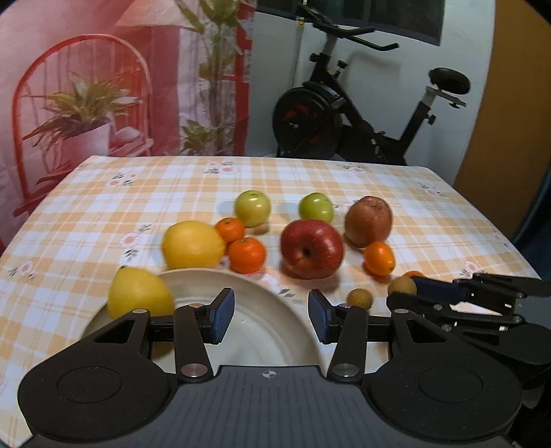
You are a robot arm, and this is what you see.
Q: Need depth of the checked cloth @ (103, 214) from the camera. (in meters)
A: In camera coordinates, the checked cloth @ (103, 214) has a depth of 0.328 m.
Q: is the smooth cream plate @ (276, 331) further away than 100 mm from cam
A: yes
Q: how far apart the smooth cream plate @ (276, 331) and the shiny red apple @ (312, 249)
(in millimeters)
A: The straight-line distance between the smooth cream plate @ (276, 331) and the shiny red apple @ (312, 249) is 84 mm.
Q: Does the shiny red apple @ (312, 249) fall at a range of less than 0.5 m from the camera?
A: yes
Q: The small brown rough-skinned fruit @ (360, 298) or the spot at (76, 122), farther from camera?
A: From the camera's viewpoint, the farther of the small brown rough-skinned fruit @ (360, 298) and the spot at (76, 122) is the spot at (76, 122).
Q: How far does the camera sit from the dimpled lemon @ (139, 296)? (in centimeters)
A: The camera is separated from the dimpled lemon @ (139, 296) by 16.7 cm.
